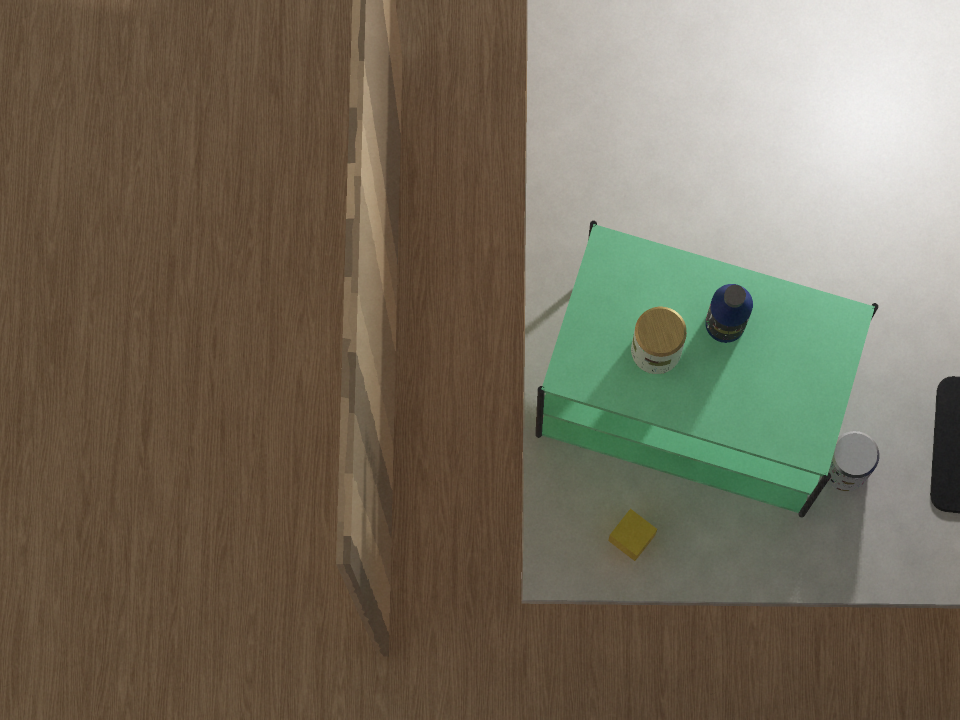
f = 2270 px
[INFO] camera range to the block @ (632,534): 11.6 ft
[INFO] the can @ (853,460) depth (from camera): 11.5 ft
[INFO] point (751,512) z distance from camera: 11.8 ft
